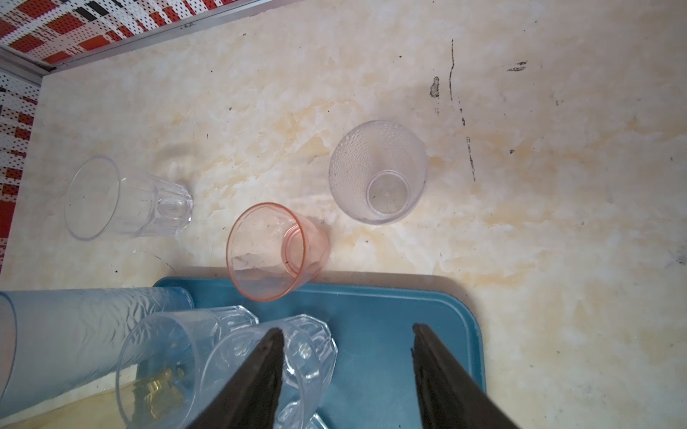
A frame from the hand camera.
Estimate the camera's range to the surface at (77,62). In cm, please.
47.2cm

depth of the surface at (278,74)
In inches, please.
12.6in

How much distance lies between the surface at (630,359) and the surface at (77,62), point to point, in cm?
88.3cm

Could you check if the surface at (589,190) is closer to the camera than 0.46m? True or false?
true

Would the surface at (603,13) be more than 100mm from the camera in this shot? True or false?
true

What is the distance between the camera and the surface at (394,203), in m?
0.250m

